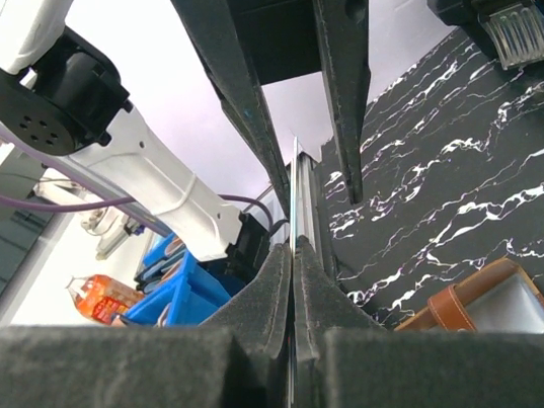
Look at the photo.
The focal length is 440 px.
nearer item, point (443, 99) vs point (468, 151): Point (468, 151).
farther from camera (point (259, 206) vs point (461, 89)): Point (259, 206).
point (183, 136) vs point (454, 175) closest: Point (454, 175).
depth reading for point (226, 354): 37mm.
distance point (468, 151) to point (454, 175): 35mm.
